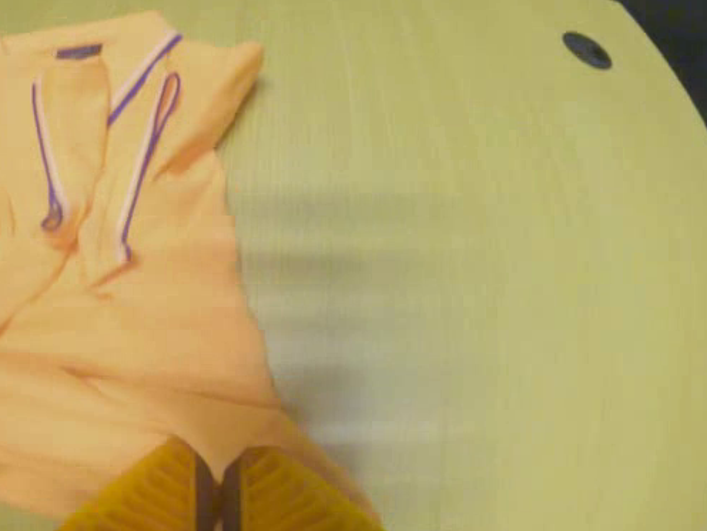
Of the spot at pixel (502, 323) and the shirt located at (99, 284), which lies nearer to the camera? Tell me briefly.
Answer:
The shirt located at (99, 284), it seems.
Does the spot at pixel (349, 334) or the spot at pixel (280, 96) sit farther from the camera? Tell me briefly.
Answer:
Farther: the spot at pixel (280, 96)
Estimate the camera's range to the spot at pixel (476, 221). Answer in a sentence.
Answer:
That's 0.269 meters.
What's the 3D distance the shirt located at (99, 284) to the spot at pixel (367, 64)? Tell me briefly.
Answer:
Somewhere around 0.258 meters.
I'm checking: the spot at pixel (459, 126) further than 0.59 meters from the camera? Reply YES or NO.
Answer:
NO
